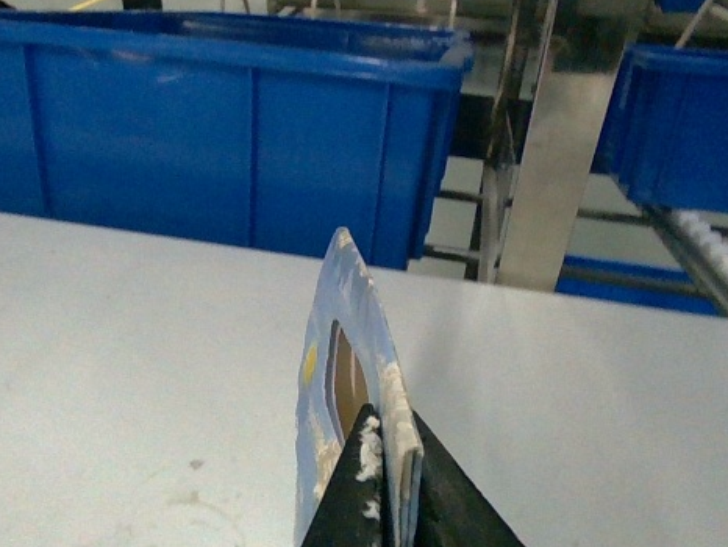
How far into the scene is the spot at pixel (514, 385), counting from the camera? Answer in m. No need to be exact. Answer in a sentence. I'd say 0.35 m.
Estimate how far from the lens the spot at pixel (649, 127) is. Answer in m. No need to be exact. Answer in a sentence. Its depth is about 0.76 m.
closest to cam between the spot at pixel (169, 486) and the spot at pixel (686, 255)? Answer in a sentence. The spot at pixel (169, 486) is nearer.
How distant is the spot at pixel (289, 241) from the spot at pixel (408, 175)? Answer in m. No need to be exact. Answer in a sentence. It comes to 0.11 m.
